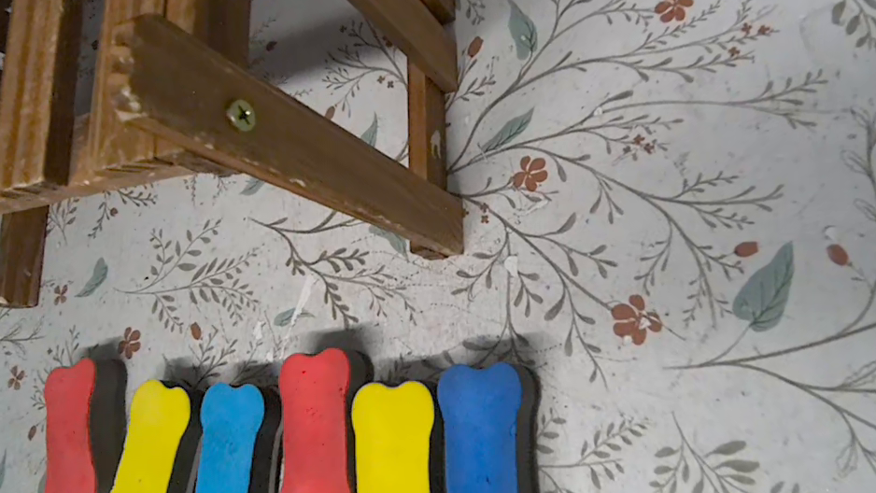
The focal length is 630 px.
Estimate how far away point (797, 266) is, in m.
0.24
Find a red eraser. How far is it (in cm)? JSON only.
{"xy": [322, 379], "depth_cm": 27.9}
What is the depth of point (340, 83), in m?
0.33
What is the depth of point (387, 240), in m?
0.30
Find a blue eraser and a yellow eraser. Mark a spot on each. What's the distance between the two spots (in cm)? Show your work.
Blue eraser: pixel (484, 399), depth ≈ 24.8 cm
Yellow eraser: pixel (390, 410), depth ≈ 26.4 cm
Gap in the image plane ≈ 4.0 cm
Depth gap = 26.4 − 24.8 = 1.6 cm
Total distance = √(gap in the image plane² + depth gap²) = √(4.0² + 1.6²) = 4.3 cm
